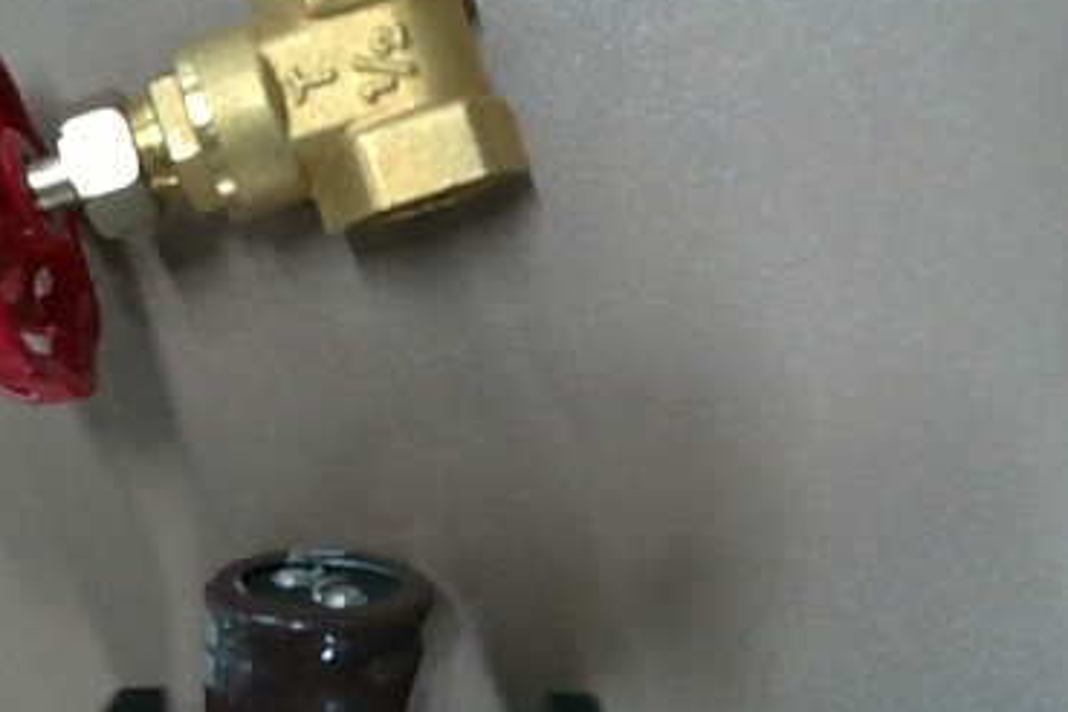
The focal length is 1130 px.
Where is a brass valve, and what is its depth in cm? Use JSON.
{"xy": [351, 105], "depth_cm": 12.9}
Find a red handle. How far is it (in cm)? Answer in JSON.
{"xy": [4, 322], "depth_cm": 12.2}
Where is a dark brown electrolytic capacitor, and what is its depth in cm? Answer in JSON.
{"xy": [314, 632], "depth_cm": 13.4}
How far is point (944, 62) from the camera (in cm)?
13.9
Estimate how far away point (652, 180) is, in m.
0.148
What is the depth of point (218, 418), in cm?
16.3
